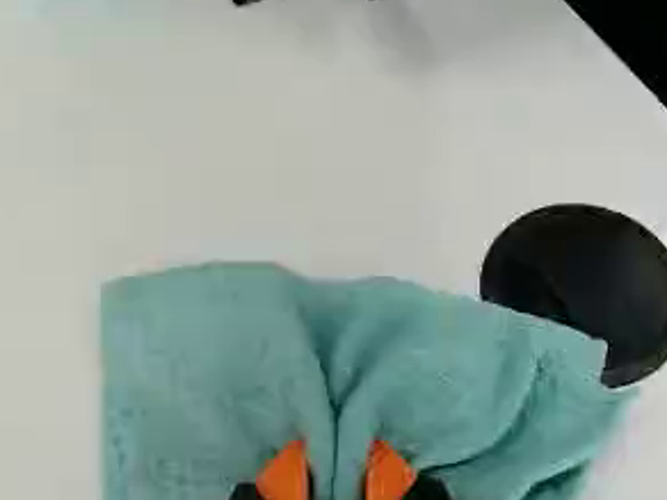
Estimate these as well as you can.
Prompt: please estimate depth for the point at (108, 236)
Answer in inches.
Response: 10.5 in.

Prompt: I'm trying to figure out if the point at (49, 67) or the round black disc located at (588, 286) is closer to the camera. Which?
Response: The round black disc located at (588, 286).

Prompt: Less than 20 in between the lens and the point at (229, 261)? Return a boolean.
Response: True

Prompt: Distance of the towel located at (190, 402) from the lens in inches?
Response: 7.7 in.

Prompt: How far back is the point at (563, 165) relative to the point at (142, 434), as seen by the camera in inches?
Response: 3.3 in.

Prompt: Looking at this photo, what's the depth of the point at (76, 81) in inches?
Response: 12.5 in.

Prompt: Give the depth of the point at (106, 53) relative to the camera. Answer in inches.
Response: 12.8 in.

